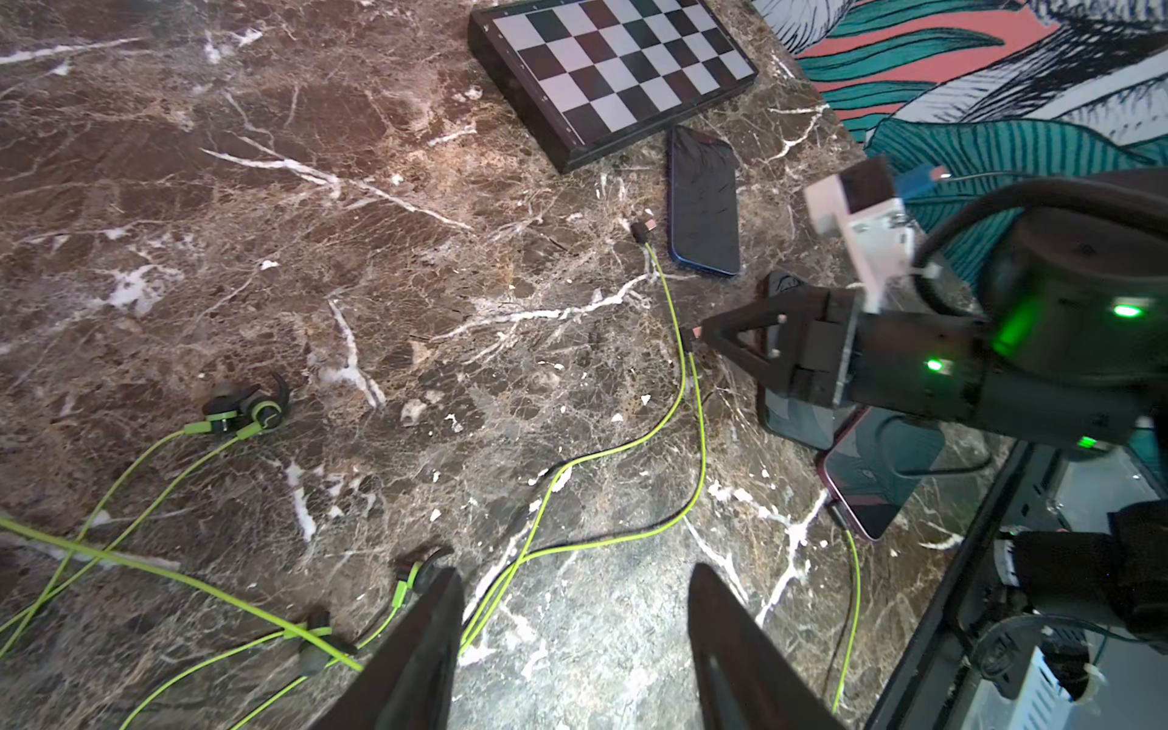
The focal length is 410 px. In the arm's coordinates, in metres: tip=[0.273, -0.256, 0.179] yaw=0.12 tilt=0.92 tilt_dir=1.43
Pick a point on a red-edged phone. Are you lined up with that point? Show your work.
Red-edged phone: at (878, 481)
Spot straight below the gripper: (483, 558)
Error right in the picture ≈ 0.322 m
Error up in the picture ≈ 0.051 m
Picture right, in the arm's axes = (cos(yaw), sin(yaw)) = (cos(0.12), sin(0.12)) = (0.993, 0.120)
Picture up, in the arm's axes = (-sin(yaw), cos(yaw)) = (-0.120, 0.993)
Move = error right · picture right + error up · picture up = 0.322 · (0.993, 0.120) + 0.051 · (-0.120, 0.993) = (0.314, 0.089) m
Target = tip + move = (0.273, -0.256) + (0.314, 0.089) = (0.587, -0.167) m
Length of the move = √(0.314² + 0.089²) = 0.326 m
Lined up (within 0.02 m)? 0.326 ≥ 0.02, so no
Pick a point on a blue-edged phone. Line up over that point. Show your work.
Blue-edged phone: at (703, 202)
Spot straight below the gripper: (483, 558)
Error right in the picture ≈ 0.178 m
Error up in the picture ≈ 0.282 m
Picture right, in the arm's axes = (cos(yaw), sin(yaw)) = (cos(0.12), sin(0.12)) = (0.993, 0.120)
Picture up, in the arm's axes = (-sin(yaw), cos(yaw)) = (-0.120, 0.993)
Move = error right · picture right + error up · picture up = 0.178 · (0.993, 0.120) + 0.282 · (-0.120, 0.993) = (0.143, 0.301) m
Target = tip + move = (0.273, -0.256) + (0.143, 0.301) = (0.416, 0.045) m
Length of the move = √(0.143² + 0.301²) = 0.333 m
Lined up to begin with (within 0.02 m)? 0.333 ≥ 0.02, so no
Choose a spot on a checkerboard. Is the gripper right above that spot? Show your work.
Checkerboard: at (613, 69)
Spot straight below the gripper: (483, 558)
Error right in the picture ≈ 0.080 m
Error up in the picture ≈ 0.376 m
Picture right, in the arm's axes = (cos(yaw), sin(yaw)) = (cos(0.12), sin(0.12)) = (0.993, 0.120)
Picture up, in the arm's axes = (-sin(yaw), cos(yaw)) = (-0.120, 0.993)
Move = error right · picture right + error up · picture up = 0.080 · (0.993, 0.120) + 0.376 · (-0.120, 0.993) = (0.034, 0.383) m
Target = tip + move = (0.273, -0.256) + (0.034, 0.383) = (0.307, 0.127) m
Length of the move = √(0.034² + 0.383²) = 0.385 m
Lined up (within 0.02 m)? 0.385 ≥ 0.02, so no
